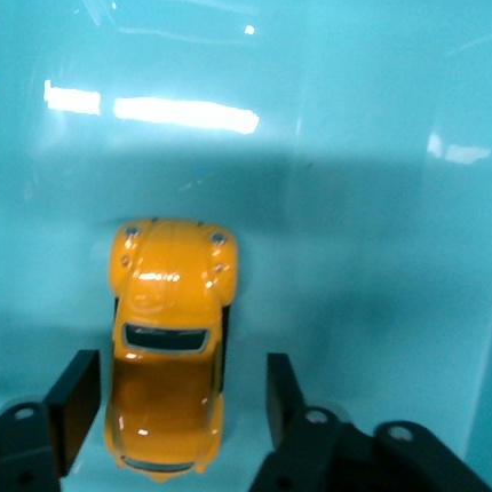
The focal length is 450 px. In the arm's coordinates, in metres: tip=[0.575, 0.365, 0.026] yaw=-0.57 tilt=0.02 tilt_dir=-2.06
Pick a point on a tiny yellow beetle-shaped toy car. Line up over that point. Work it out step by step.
Tiny yellow beetle-shaped toy car: pixel (167, 342)
Spot straight below the gripper: (182, 389)
Offset right in the picture ≈ -0.005 m
Offset up in the picture ≈ 0.021 m
Picture right, in the arm's axes = (cos(yaw), sin(yaw)) = (cos(-0.57), sin(-0.57)) = (0.842, -0.540)
Picture up, in the arm's axes = (-sin(yaw), cos(yaw)) = (0.540, 0.842)
Move = offset right × picture right + offset up × picture up = -0.005 × (0.842, -0.540) + 0.021 × (0.540, 0.842) = (0.007, 0.020) m
Target = tip + move = (0.575, 0.365) + (0.007, 0.020) = (0.582, 0.385) m
Length of the move = √(0.007² + 0.020²) = 0.021 m
Already lined up (within 0.02 m)? 0.021 ≥ 0.02, so no
